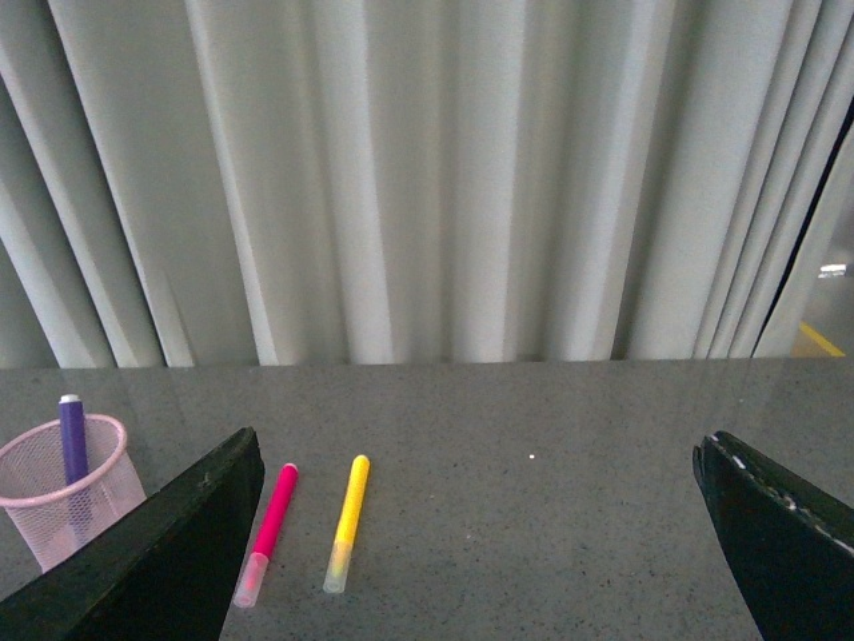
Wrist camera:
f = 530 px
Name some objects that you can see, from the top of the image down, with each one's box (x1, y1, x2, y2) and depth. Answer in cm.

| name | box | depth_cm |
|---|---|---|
| white curtain | [0, 0, 854, 367] | 59.2 |
| purple marker | [59, 394, 88, 485] | 40.2 |
| pink mesh cup | [0, 414, 145, 573] | 35.1 |
| yellow marker | [323, 455, 370, 593] | 39.6 |
| pink marker | [234, 463, 299, 608] | 38.6 |

